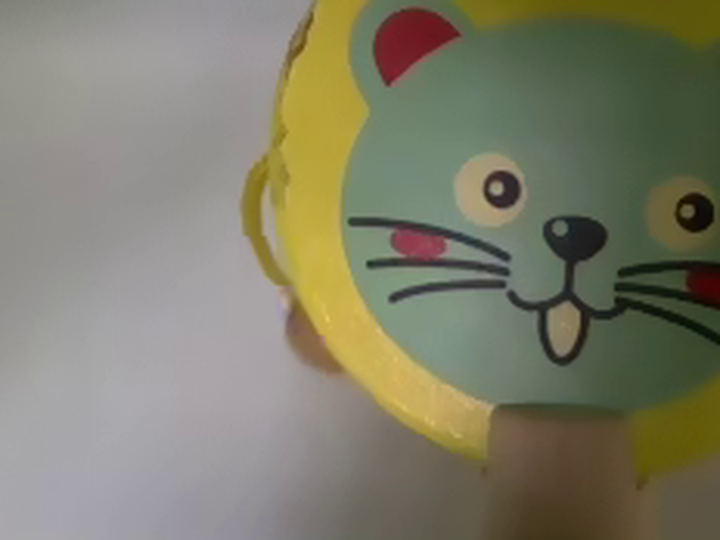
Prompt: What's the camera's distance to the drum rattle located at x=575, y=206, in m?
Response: 0.086 m

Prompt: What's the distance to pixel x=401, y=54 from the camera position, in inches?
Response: 3.6 in

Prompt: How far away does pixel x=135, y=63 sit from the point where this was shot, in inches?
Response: 7.6 in

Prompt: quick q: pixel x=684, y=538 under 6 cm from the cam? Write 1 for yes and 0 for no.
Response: 0

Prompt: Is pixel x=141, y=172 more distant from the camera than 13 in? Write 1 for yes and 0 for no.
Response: 0

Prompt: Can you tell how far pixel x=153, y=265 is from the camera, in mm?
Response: 180 mm

